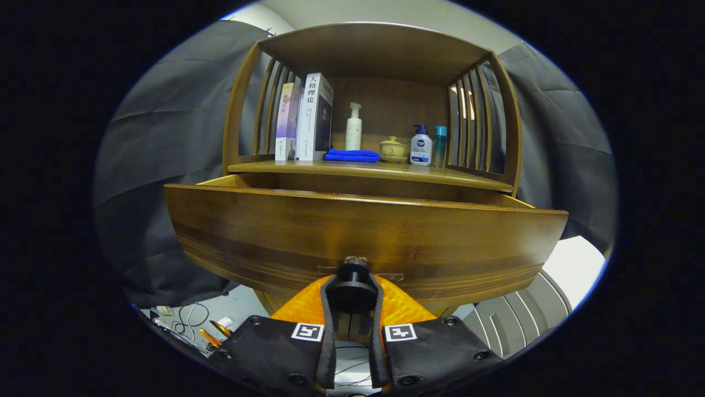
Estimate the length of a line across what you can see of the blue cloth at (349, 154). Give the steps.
Real span: about 13.6 cm
Opposite edges: (325, 154), (379, 156)
Span in the image = sqrt((379 - 325)^2 + (156 - 154)^2) = 54 px
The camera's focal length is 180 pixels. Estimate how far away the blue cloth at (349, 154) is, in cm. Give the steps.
Depth = focal length * real span / span in the image = 180 * 13.6 / 54 = 45.3 cm
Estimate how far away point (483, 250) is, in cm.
13.2
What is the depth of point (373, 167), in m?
0.29
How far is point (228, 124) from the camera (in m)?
0.25
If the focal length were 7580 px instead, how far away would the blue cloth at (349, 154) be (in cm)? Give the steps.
Depth = focal length * real span / span in the image = 7580 * 13.6 / 54 = 1909.0 cm
